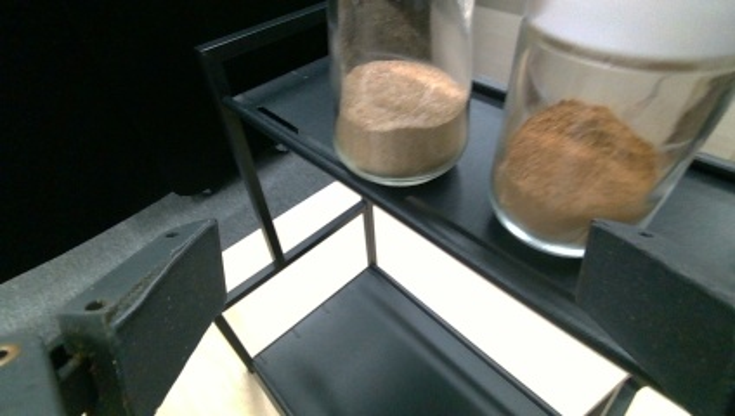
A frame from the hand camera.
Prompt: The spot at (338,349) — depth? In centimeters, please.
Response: Approximately 42.3 cm.

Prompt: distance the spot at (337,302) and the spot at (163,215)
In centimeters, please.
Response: Approximately 120.6 cm.

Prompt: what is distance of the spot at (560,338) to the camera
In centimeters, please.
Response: About 42.7 cm from the camera.

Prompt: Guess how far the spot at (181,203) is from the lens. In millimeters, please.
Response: It's roughly 1457 mm from the lens.

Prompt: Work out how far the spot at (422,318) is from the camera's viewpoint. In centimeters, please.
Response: Close to 44.7 cm.

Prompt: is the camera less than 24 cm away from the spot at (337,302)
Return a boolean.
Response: false

